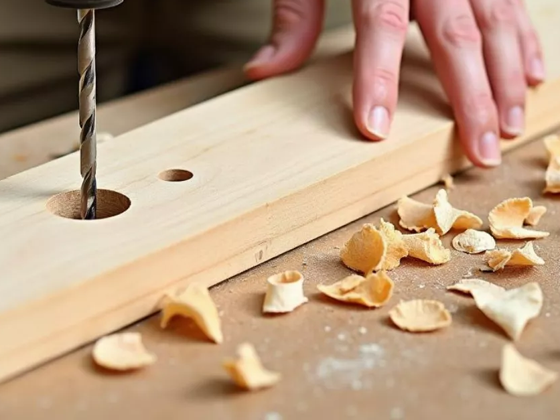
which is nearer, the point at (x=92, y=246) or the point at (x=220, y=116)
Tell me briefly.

That's the point at (x=92, y=246).

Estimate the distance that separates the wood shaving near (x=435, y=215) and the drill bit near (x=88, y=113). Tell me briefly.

Around 17.3 centimeters, point to point.

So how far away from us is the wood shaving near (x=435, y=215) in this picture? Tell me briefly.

Roughly 86.3 centimeters from the viewpoint.

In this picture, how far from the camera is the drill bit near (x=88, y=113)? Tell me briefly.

Looks like 82.2 centimeters.

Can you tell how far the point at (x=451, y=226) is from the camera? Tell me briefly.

I'd estimate 86.3 centimeters.

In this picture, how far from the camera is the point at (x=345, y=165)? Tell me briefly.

Looks like 87.4 centimeters.

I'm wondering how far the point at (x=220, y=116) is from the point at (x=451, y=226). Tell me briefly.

About 13.1 centimeters apart.

